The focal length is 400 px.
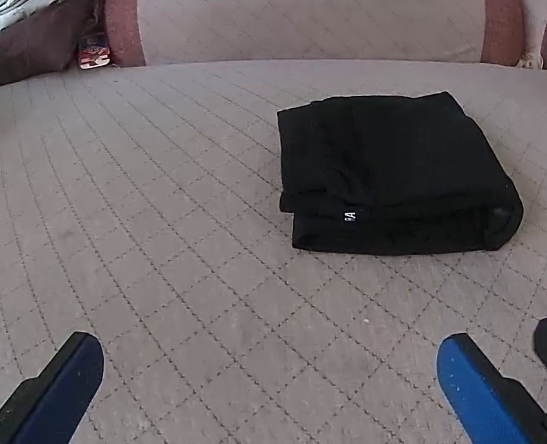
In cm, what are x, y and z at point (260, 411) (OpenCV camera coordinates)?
(-0.7, 11.1, 21.5)

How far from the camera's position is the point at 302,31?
2.019 feet

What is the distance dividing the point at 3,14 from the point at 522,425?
0.867 meters

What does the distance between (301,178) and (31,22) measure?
2.058ft

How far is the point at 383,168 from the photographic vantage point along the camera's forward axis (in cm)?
30.7

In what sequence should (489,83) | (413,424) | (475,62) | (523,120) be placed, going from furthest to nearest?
(475,62) → (489,83) → (523,120) → (413,424)

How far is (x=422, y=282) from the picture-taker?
0.280 m

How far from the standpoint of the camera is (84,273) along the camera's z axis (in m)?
0.299

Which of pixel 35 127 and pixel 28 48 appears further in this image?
pixel 28 48

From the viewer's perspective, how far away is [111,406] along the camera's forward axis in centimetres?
21.5

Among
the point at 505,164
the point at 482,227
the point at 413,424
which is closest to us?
the point at 413,424

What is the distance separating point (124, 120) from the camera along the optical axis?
487 mm

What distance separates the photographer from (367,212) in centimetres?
28.5

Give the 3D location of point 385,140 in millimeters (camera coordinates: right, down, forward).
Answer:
(97, -71, 330)

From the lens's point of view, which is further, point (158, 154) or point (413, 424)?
point (158, 154)

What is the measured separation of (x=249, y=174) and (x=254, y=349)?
0.620 feet

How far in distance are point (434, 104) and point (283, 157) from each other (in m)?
0.181

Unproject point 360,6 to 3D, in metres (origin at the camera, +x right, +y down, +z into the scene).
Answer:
(0.145, -0.356, 0.580)

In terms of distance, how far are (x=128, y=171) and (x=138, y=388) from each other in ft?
0.806

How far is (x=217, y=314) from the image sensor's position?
269mm

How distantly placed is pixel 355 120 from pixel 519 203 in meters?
0.163

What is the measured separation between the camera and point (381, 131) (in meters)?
0.339

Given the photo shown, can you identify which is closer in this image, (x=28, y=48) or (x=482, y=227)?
(x=482, y=227)
